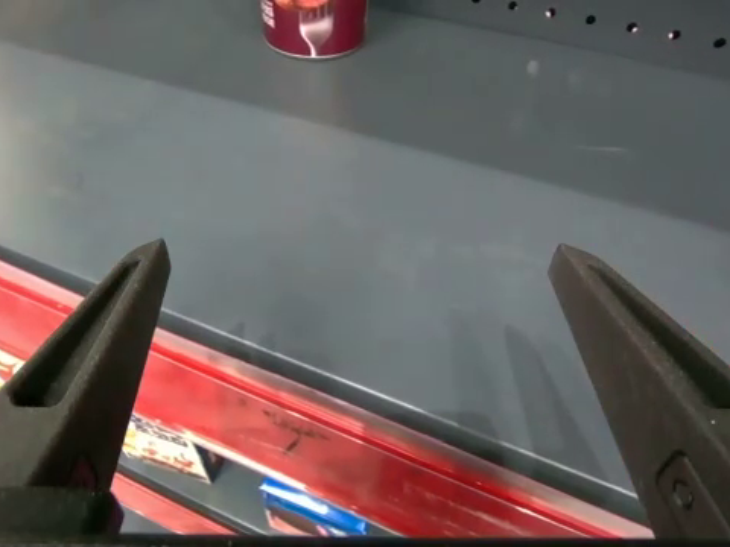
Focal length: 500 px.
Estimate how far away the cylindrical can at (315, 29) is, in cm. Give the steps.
Actual span ≈ 6.6 cm
Edges: (265, 29), (364, 29)
Apparent span = 364 - 265 = 99 px
Depth = focal length × actual span / apparent span = 500 × 6.6 / 99 = 33.3 cm
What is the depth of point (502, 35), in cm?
34.4
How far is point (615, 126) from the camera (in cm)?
28.1
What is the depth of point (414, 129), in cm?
27.8
